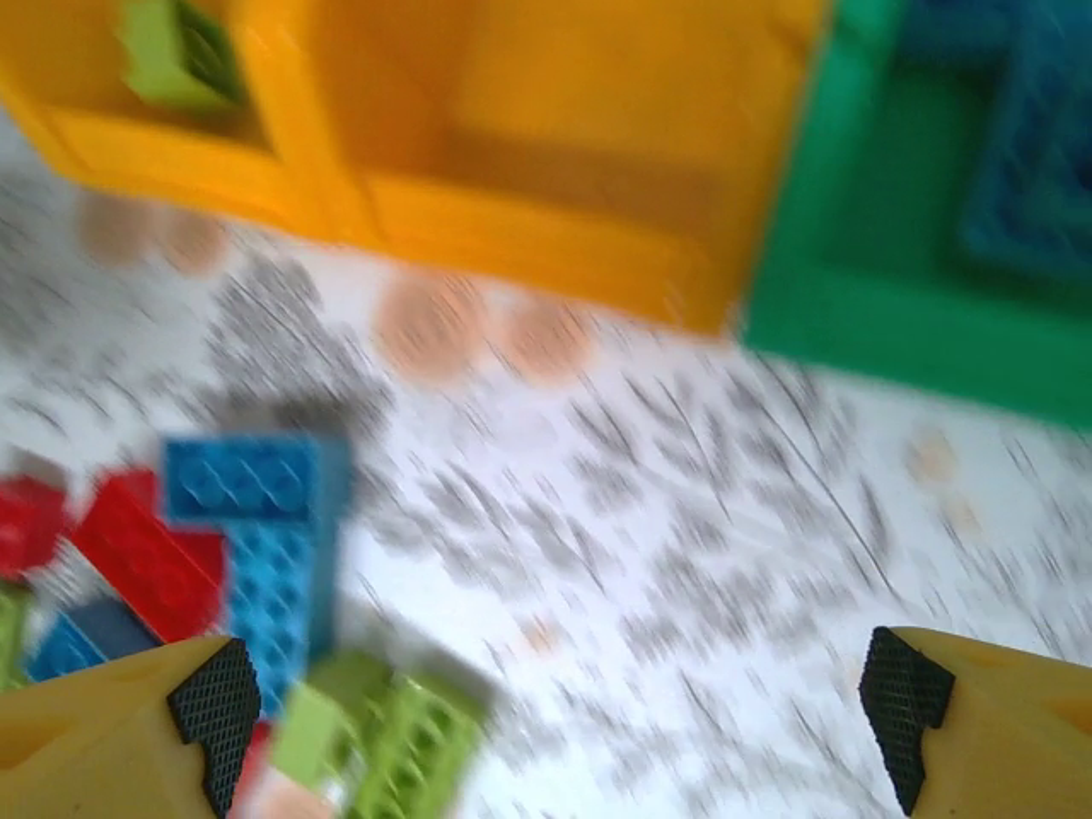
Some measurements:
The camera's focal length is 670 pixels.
- Estimate the blue lego at pixel (275, 478)'s real width, not how big it looks in the image. Roughly is fine.
- I'd say 3 cm.
- Depth-wise, which is further back, the small single-stud cube at pixel (183, 69) or the teal-green container at pixel (871, 289)?
- the small single-stud cube
- What's the real length of the blue lego at pixel (275, 478), longest dimension? Roughly is fine.
- Somewhere around 7 cm.
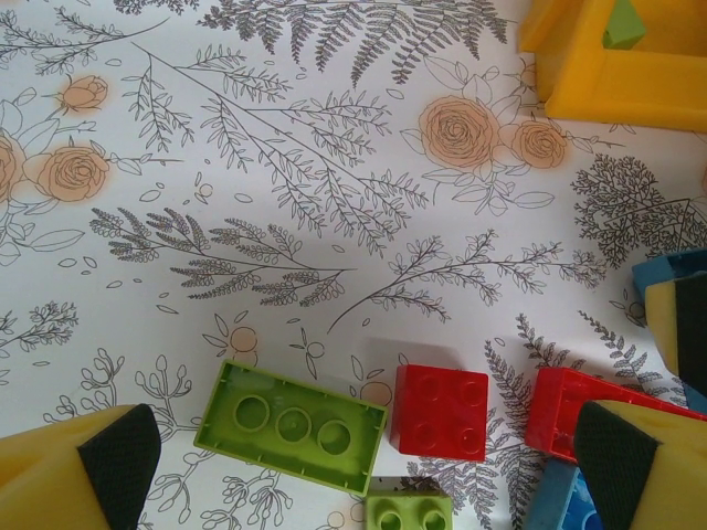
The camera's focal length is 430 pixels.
- Estimate the red lego at pixel (440, 402)'s real width, not how big it looks in the image. Roughly is fine.
- I'd say 3 cm.
- What's the real length of the green lego at pixel (298, 430), longest dimension? Roughly is fine.
- Somewhere around 6 cm.
